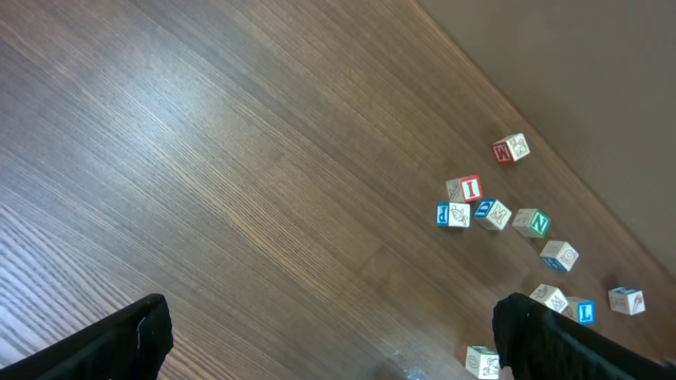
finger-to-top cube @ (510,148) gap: 17 in
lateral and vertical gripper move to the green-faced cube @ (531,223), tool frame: Right 10 in and down 7 in
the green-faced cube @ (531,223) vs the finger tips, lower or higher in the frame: Higher
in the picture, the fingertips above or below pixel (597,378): Above
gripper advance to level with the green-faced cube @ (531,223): 13 in
